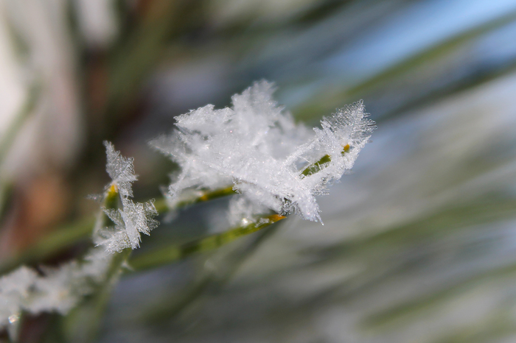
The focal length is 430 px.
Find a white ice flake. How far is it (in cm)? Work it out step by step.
Pixel: (263, 154)
Opposite edges: (155, 147), (358, 151)
Apparent size = √((358 − 155)² + (151 − 147)²) = 203 px
Actual size ≈ 1.5 cm
Depth = focal length × actual size ÷ apparent size = 430 × 1.5 ÷ 203 = 3.2 cm
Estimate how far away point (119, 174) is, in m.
0.031
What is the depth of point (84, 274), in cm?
4.0
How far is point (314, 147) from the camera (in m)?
0.032
